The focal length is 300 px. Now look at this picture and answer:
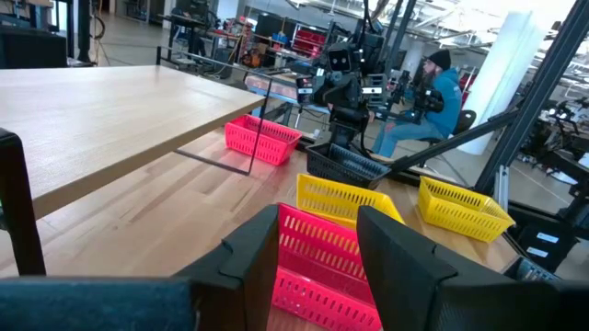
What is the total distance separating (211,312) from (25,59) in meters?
3.437

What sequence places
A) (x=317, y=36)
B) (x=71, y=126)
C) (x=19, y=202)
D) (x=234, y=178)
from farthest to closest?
(x=317, y=36)
(x=234, y=178)
(x=71, y=126)
(x=19, y=202)

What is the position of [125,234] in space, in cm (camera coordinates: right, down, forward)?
(-19.3, 7.5, 33.4)

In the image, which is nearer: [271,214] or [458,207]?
[271,214]

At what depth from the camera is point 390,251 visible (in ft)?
0.257

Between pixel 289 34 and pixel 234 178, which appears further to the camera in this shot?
pixel 289 34

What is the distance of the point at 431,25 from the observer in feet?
10.626

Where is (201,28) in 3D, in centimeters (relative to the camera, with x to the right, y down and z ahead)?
(-100.6, -147.9, 312.0)

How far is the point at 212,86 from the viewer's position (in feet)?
1.496

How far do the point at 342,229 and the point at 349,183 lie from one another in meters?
0.259

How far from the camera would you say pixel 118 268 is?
28.9 centimetres

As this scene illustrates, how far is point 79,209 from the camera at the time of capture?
35.1 centimetres

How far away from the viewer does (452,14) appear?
321.2 centimetres

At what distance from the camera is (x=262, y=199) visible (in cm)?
48.4

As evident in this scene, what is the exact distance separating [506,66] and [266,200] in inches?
153.27

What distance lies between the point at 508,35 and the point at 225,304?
4215 millimetres

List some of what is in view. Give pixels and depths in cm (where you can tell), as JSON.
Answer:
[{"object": "person", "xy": [446, 95]}, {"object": "central red basket", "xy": [313, 257], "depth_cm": 37.5}]

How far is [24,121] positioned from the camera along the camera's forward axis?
199mm
